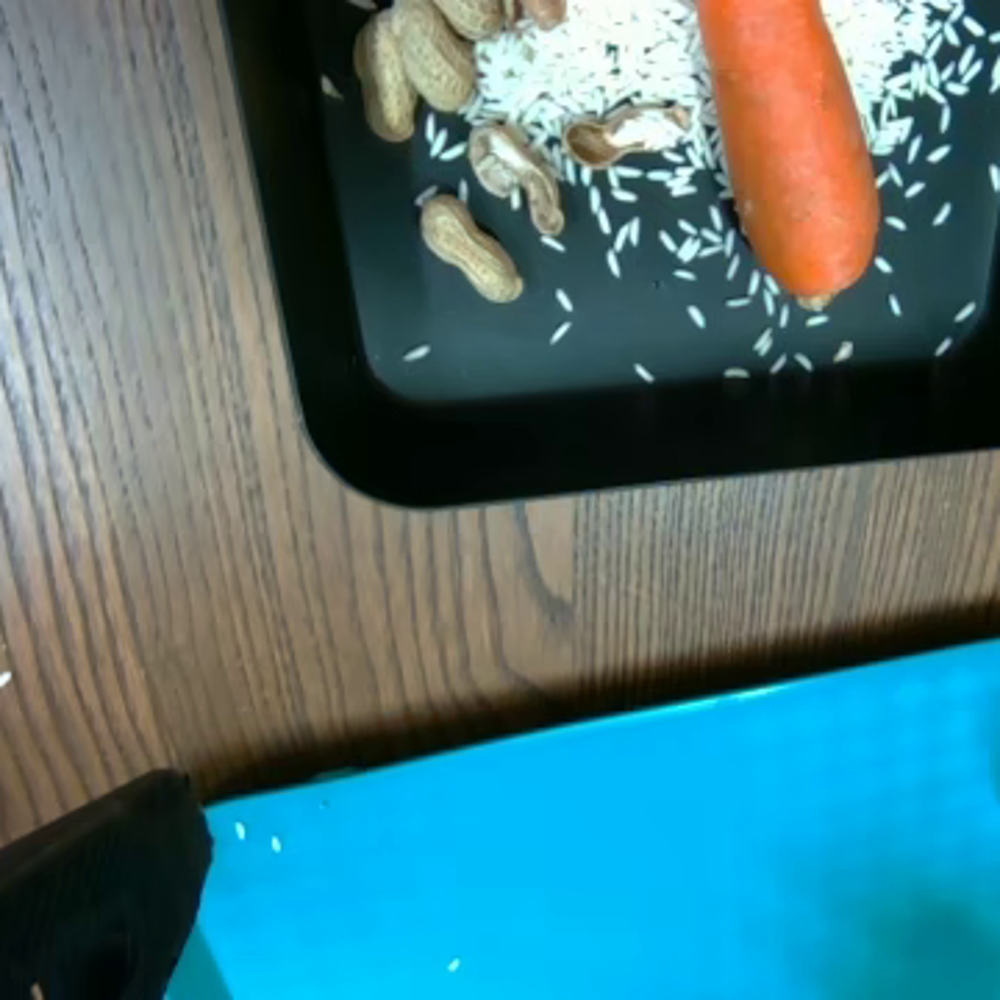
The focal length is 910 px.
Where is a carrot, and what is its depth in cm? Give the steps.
Location: (790, 120)
Opposite edges: (729, 156), (860, 130)
Size in the image = √((860 − 729)² + (156 − 130)²) = 134 px
Actual size ≈ 2.8 cm
Depth = focal length × actual size / size in the image = 910 × 2.8 / 134 = 19.0 cm
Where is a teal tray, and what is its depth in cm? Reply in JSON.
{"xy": [765, 843], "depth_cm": 32.3}
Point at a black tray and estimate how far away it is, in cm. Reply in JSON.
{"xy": [518, 418], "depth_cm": 22.9}
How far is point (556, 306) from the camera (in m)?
0.222
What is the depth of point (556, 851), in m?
0.304
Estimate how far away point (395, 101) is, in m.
0.190
